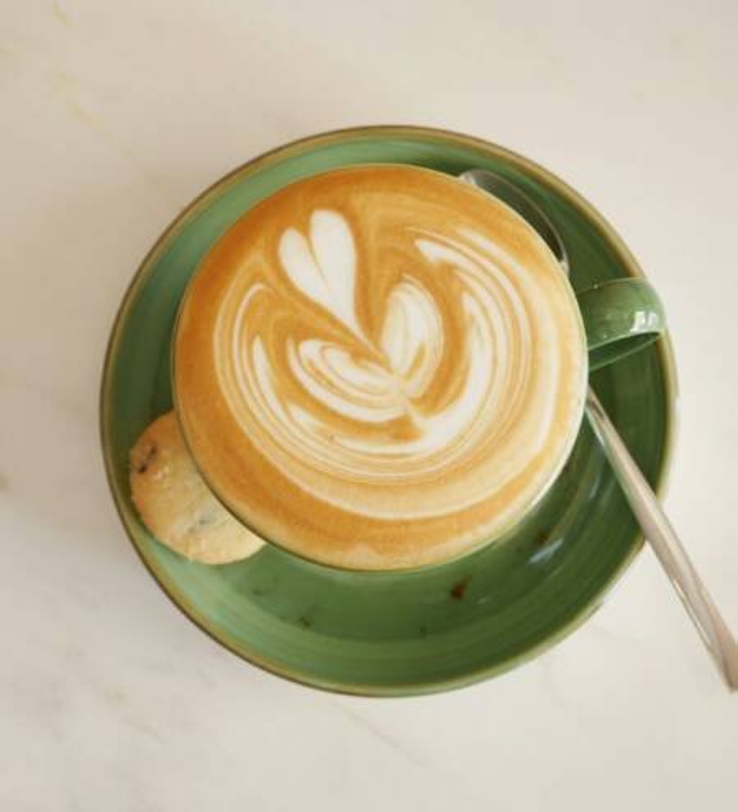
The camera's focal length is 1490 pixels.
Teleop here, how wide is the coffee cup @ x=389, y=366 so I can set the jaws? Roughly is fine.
10 centimetres
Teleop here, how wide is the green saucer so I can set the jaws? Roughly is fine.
16 centimetres
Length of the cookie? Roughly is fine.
4 centimetres
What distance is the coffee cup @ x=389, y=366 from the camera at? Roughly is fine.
36 centimetres
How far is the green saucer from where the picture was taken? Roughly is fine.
42 centimetres
